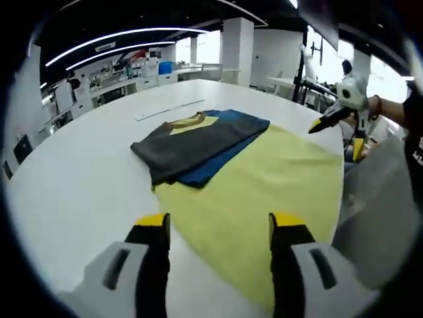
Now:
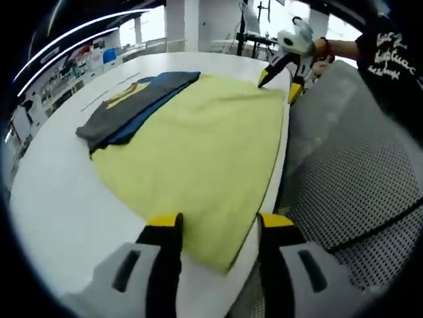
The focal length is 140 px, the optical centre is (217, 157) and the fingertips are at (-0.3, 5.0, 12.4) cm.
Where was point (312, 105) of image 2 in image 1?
[366, 173]
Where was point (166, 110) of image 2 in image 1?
[241, 162]
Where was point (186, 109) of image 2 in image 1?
[260, 167]
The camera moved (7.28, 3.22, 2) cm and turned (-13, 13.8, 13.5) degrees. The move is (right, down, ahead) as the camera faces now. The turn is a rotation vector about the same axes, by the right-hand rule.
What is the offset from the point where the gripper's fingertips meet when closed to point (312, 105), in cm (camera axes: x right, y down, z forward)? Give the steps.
Same point in image 1: (366, 173)
Lens distortion: too large to triangulate
Depth by eye ≈ 19.2 cm
Right of the camera ≈ 16.7 cm
Down from the camera ≈ -9.0 cm
From the fingertips = (right, down, depth) - fingertips = (16.7, -9.0, 19.2) - (-0.3, 5.0, 12.4) = (17.0, -14.0, 6.8) cm
Between the fingers? no
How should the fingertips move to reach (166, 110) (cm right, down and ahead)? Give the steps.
Same point in image 1: (241, 162)
Lens distortion: too large to triangulate
Depth by eye ≈ 23.5 cm
Right of the camera ≈ -9.5 cm
Down from the camera ≈ -8.5 cm
From the fingertips = (right, down, depth) - fingertips = (-9.5, -8.5, 23.5) - (-0.3, 5.0, 12.4) = (-9.2, -13.5, 11.1) cm
Between the fingers? no
